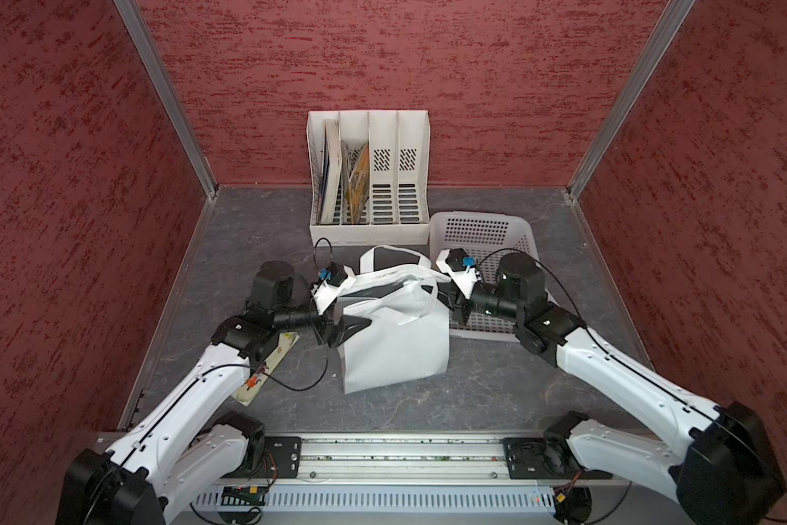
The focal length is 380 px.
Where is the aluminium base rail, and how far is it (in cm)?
(328, 461), 76.4 cm
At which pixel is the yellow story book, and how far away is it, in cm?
(356, 162), 96.9 cm
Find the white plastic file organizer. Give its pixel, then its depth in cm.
(368, 170), 104.8 cm
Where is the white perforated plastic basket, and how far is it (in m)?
(485, 237), 1.058 m
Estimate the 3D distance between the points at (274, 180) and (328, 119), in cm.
31.9
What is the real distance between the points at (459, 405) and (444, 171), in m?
0.69
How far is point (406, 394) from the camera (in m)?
0.84
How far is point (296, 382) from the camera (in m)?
0.85
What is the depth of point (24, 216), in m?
0.61
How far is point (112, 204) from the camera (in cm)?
81.0
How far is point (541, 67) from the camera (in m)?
0.95
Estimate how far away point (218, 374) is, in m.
0.52
